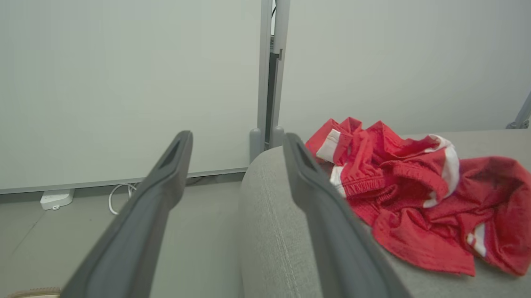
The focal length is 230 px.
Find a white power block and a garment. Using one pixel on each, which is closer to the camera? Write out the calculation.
White power block: at (55, 198), depth ≈ 79.7 cm
Garment: at (446, 207), depth ≈ 24.4 cm
Depths: 24.4 < 79.7
Closer to the camera: garment
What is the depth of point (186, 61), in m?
0.66
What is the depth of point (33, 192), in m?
0.86
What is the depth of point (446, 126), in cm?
90.4
